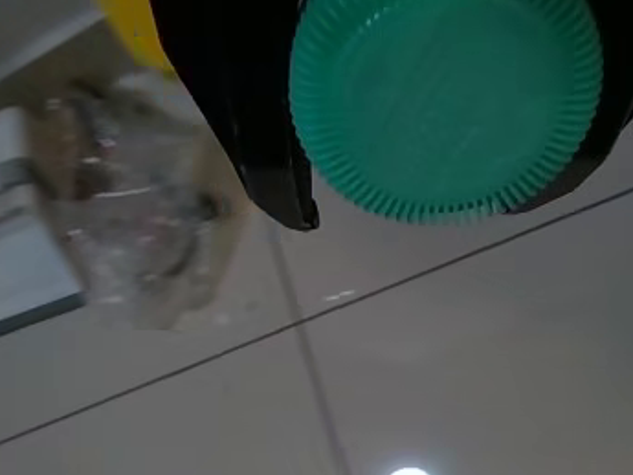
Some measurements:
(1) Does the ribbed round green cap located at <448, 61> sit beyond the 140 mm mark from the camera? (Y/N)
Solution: N
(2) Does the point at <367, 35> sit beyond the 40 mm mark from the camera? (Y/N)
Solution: Y
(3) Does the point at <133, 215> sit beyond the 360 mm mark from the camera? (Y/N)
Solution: Y
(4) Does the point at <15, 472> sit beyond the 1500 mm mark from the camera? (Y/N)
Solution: N
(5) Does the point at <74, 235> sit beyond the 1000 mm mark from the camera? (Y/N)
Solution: N
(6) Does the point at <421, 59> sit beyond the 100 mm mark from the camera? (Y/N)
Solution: N
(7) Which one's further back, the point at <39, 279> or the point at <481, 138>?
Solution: The point at <39, 279> sits farther back.
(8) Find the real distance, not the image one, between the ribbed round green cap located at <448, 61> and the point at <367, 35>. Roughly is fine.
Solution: Roughly 8 mm.
